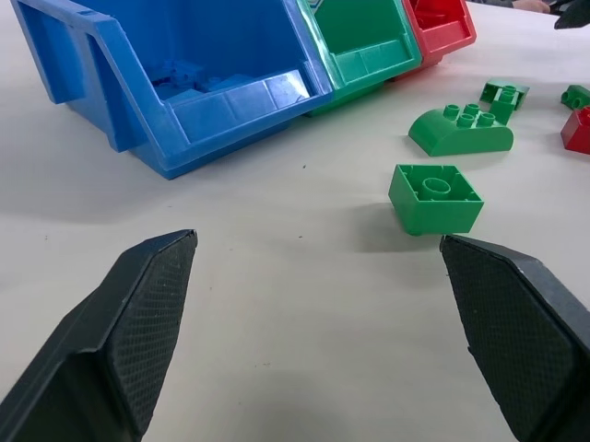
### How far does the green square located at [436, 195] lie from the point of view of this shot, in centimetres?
Roughly 16.1 cm.

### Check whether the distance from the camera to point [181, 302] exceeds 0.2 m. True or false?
false

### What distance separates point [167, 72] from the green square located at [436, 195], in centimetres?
About 23.1 cm, straight-line.

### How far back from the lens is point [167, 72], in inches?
It's 11.2 in away.

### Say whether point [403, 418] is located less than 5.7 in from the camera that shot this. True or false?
true

